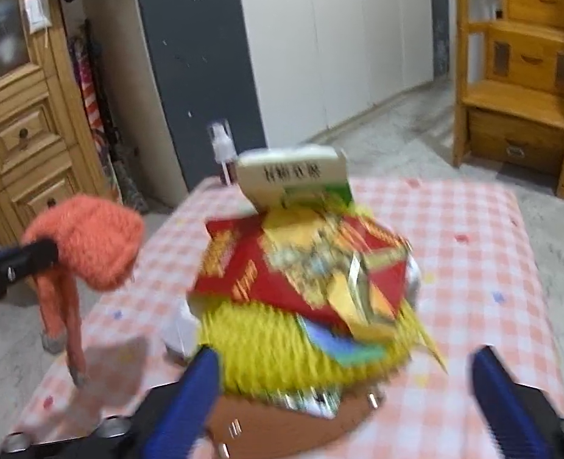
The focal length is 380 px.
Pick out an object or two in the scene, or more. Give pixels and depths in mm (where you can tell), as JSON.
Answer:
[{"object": "yellow foam net", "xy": [279, 345]}, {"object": "glove", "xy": [88, 244], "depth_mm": 211}, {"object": "checked table", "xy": [462, 260], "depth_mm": 331}, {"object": "red snack wrapper", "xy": [279, 272], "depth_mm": 256}]

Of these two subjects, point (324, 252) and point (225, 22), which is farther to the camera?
point (225, 22)

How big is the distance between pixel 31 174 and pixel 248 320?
1.106m

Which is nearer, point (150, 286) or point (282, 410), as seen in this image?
point (282, 410)

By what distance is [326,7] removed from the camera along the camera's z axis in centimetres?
141.7

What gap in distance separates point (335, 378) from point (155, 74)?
107.6 cm

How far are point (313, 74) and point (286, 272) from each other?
1439 mm

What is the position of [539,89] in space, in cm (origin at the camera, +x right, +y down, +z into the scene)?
(101.9, -60.0, 119.2)

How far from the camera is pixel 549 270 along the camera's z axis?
804 millimetres

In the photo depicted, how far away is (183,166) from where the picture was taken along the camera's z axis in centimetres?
121.8

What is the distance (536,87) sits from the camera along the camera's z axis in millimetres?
1195

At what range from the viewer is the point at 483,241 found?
0.349 metres

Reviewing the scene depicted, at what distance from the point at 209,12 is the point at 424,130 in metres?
1.137

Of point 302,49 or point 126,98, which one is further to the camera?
point 302,49

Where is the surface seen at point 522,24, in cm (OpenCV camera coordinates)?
(101.5, -95.0, 123.9)

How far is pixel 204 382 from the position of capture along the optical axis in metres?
0.100

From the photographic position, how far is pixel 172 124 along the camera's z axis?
113.7 cm

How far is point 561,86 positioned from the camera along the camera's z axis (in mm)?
1110
